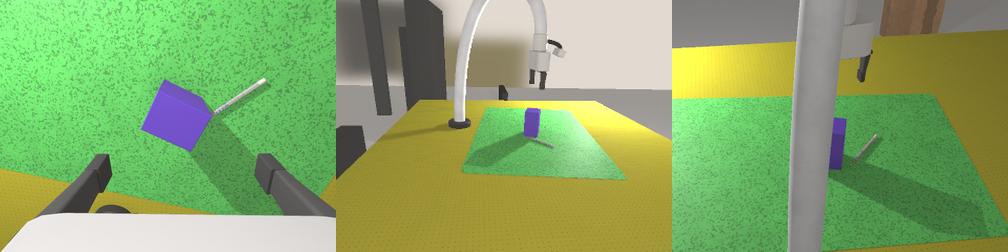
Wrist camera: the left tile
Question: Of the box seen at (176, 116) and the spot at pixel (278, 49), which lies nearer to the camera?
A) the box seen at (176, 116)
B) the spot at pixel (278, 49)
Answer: A)

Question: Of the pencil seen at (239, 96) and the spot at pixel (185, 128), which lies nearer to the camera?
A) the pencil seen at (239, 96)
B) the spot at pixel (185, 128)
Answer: B)

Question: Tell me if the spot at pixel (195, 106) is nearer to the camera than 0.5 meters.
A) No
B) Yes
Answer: B)

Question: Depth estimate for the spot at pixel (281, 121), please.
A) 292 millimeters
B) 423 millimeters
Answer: A)

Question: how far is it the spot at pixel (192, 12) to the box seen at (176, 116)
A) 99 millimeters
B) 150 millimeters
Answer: B)

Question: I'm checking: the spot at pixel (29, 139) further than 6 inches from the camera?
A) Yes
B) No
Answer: A)

